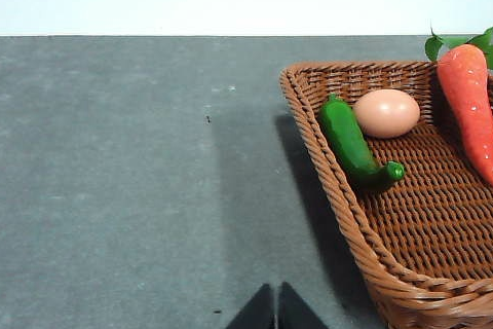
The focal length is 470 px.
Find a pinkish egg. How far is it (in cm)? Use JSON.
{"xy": [386, 113], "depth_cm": 41.0}
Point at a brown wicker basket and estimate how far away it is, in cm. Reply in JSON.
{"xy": [461, 257], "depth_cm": 30.3}
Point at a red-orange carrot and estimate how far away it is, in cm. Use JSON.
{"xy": [461, 67], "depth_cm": 41.1}
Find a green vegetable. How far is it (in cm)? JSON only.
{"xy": [338, 121], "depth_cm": 39.1}
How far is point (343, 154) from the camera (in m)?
0.356
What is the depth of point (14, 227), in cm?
32.9
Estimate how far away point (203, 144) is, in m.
0.437
